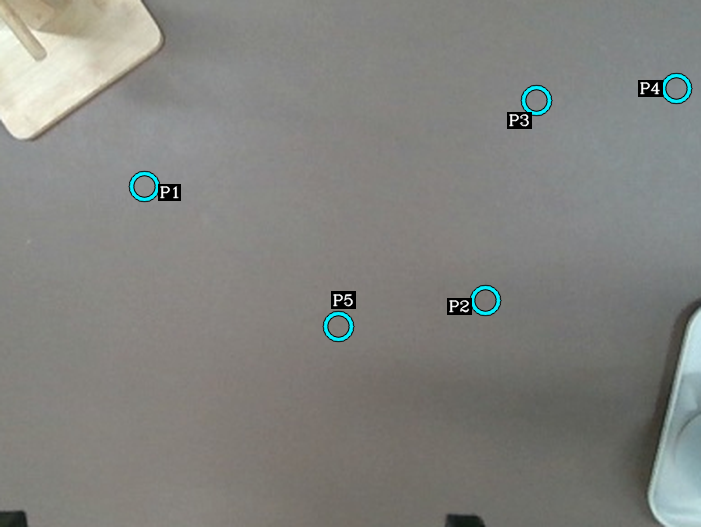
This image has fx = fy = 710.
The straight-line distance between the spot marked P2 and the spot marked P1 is 325 millimeters.
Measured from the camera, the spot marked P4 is 641 millimeters away.
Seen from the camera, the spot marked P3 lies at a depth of 635 millimeters.
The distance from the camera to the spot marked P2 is 651 millimeters.
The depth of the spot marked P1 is 621 millimeters.
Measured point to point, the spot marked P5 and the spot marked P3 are 263 millimeters apart.
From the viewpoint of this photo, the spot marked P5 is 645 millimeters away.
